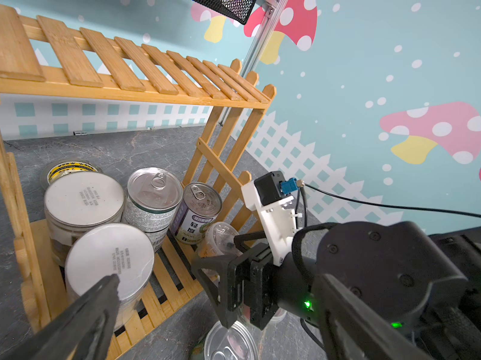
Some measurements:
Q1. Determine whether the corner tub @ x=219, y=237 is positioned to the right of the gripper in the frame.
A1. yes

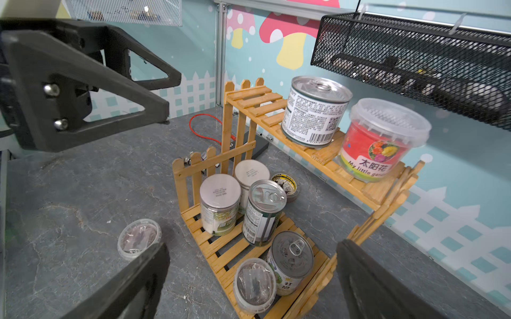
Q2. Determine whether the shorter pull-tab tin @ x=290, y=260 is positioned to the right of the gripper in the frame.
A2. yes

